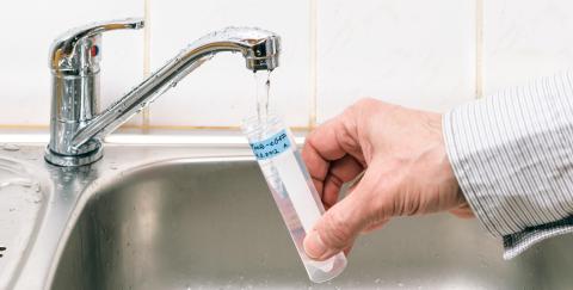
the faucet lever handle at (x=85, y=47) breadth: 37 mm
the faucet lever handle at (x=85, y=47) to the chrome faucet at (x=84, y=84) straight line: 32 mm
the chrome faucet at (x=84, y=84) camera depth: 983 mm
